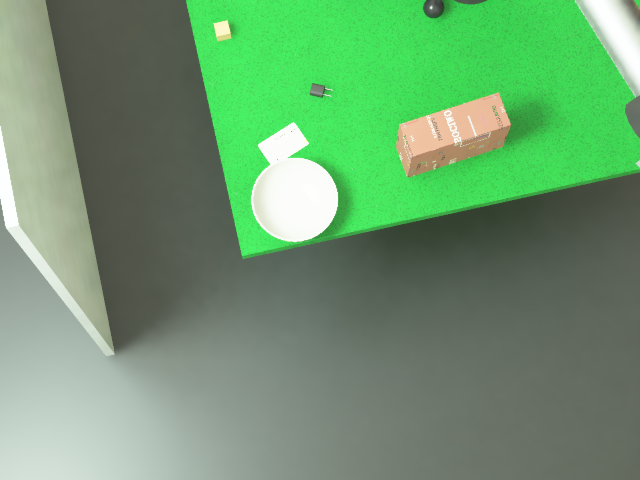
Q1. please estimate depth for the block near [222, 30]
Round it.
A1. Close to 3.1 m.

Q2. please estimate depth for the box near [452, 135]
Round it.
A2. Close to 2.9 m.

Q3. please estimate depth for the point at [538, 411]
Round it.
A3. Close to 3.6 m.

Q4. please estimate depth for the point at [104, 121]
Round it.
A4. Close to 3.8 m.

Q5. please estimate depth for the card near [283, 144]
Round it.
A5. Close to 3.1 m.

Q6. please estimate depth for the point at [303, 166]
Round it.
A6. Close to 3.0 m.

